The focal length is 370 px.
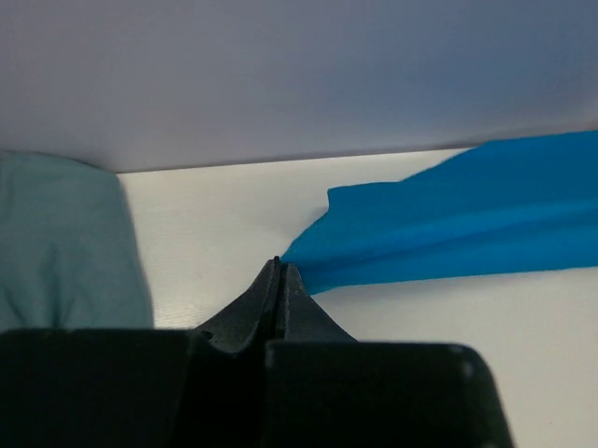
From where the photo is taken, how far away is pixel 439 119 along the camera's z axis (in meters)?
0.482

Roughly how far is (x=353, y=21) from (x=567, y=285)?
53.2cm

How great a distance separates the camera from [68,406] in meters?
0.030

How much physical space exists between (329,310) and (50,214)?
0.332m

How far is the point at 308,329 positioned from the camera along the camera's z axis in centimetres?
8.0

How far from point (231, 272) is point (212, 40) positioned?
0.265 m

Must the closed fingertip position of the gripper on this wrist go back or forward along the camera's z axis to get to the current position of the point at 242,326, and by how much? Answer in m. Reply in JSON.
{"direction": "back", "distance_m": 0.068}

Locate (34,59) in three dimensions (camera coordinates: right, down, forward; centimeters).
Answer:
(-19.0, -12.0, 26.0)

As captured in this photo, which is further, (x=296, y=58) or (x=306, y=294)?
(x=296, y=58)

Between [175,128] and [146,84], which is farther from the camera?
[175,128]

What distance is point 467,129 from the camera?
532 millimetres

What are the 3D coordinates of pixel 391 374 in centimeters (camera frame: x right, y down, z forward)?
(0.8, 1.3, 3.2)

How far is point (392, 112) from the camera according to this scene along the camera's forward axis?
0.440 metres

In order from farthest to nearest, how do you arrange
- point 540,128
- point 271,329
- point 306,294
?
point 540,128
point 306,294
point 271,329

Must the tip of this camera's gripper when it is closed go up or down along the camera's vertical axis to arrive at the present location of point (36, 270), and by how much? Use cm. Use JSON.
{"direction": "down", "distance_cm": 2.7}

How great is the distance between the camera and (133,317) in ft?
1.287

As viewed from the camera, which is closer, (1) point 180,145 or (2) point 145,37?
(2) point 145,37

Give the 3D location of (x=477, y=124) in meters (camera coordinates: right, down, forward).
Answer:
(0.261, -0.147, 0.525)

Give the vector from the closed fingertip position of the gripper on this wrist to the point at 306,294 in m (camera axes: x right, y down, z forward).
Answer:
(0.008, 0.002, -0.042)

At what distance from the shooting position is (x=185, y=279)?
43.6 centimetres

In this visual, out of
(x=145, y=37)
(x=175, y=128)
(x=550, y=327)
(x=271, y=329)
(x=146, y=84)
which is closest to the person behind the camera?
(x=271, y=329)

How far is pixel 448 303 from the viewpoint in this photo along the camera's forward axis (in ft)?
1.662

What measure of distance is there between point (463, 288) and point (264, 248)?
0.289m

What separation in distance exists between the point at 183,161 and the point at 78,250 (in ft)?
0.520

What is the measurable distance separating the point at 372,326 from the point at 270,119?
28.6 centimetres

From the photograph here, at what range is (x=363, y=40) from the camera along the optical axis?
1.006 feet

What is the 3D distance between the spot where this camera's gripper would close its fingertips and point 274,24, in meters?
0.208
